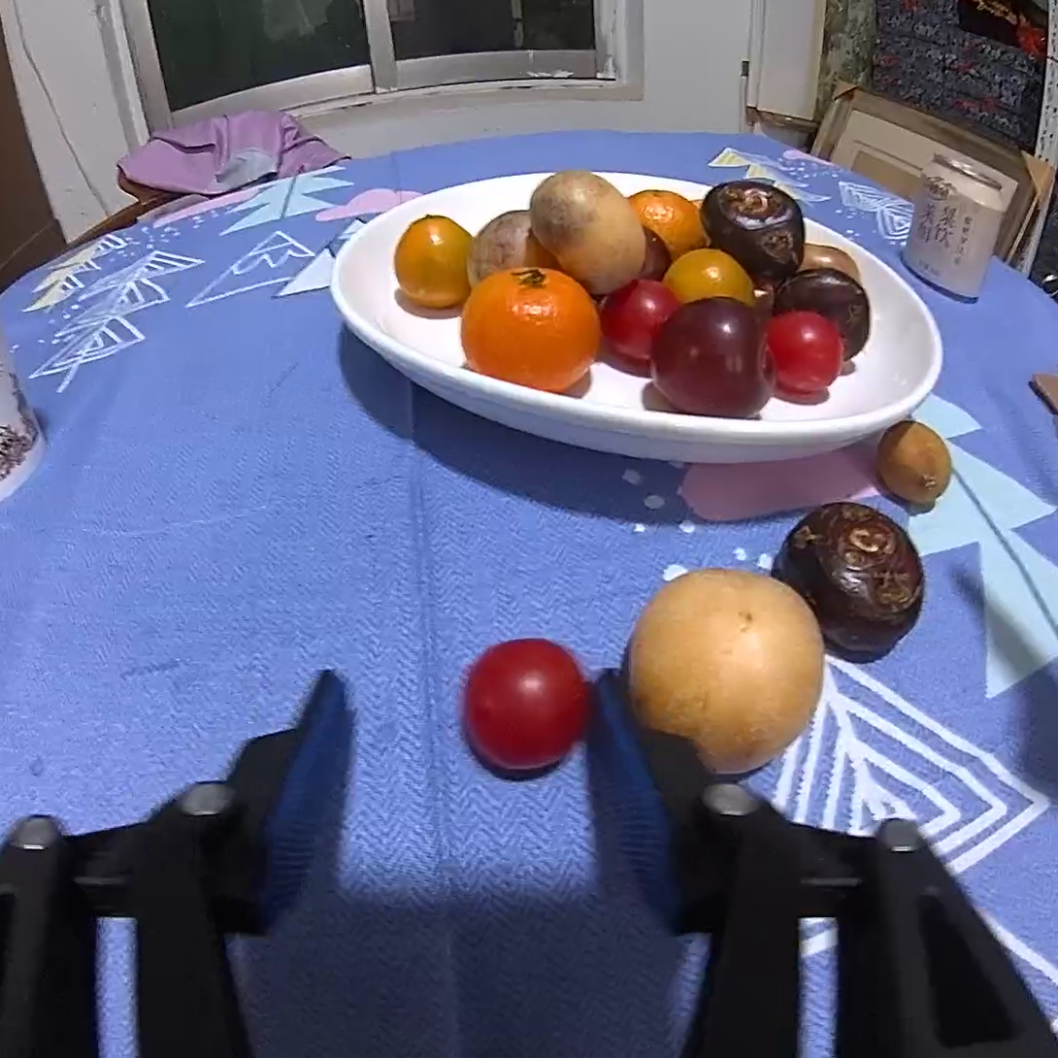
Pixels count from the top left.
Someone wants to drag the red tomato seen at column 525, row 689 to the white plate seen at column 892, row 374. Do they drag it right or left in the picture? right
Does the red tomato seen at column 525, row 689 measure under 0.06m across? yep
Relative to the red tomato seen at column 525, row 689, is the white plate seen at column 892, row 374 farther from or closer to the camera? farther
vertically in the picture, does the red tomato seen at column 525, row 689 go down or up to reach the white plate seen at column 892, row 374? up
